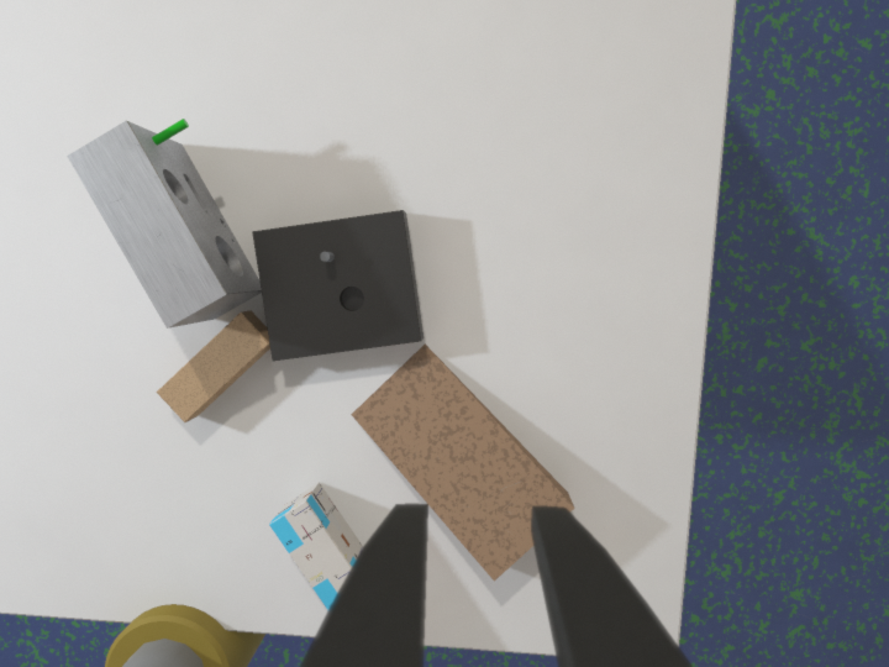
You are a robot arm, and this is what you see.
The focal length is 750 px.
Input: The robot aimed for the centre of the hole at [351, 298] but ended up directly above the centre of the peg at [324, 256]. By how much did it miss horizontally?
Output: ~1.2 inches
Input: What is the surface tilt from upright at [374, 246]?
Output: ~90 degrees
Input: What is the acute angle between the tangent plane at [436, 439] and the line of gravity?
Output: ~76 degrees
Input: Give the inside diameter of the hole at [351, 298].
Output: ~0.6 inches
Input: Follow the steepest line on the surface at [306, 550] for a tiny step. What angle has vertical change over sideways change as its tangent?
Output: ~0 degrees
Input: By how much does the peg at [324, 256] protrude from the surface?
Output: ~0.6 inches
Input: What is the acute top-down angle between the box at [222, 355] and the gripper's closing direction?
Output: ~44 degrees
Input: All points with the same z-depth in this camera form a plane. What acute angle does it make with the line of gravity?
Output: ~85 degrees
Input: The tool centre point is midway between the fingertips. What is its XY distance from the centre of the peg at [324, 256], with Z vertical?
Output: ~4.4 inches
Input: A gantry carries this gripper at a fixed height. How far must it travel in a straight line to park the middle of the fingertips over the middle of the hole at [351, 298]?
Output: ~3.5 inches
